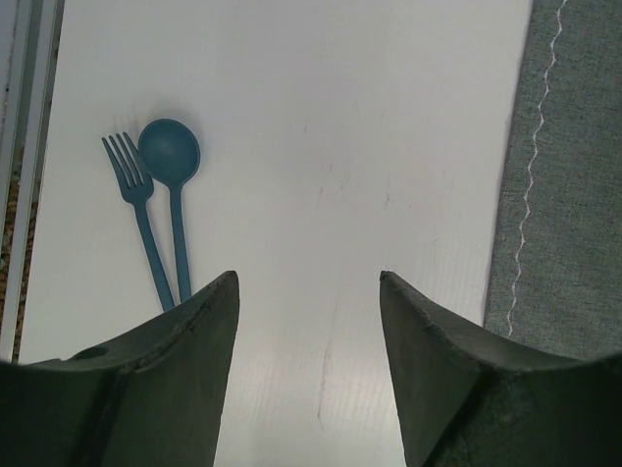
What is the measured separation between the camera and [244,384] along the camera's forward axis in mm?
286

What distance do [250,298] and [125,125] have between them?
155mm

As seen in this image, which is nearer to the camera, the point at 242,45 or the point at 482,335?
the point at 482,335

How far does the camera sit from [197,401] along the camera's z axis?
0.097 metres

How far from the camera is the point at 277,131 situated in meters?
0.278

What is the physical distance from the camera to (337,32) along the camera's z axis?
0.277 m

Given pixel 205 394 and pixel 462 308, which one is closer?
pixel 205 394

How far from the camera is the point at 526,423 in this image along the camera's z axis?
5.3 centimetres

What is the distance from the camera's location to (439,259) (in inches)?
11.25

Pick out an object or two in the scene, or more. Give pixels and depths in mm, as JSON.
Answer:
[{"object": "slim teal plastic fork", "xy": [134, 199], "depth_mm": 272}, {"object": "teal plastic spoon", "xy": [172, 175], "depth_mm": 265}]

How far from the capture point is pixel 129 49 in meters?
0.273

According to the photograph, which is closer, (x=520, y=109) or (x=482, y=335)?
(x=482, y=335)

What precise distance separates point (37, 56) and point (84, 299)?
204mm

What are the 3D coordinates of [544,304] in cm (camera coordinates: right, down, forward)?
(17.9, 5.5, 28.9)

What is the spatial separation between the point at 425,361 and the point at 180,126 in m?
0.228

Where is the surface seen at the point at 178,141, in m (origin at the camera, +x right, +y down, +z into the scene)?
(-0.090, -0.062, 0.258)

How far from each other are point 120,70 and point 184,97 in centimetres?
5.0

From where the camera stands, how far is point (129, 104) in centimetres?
27.4
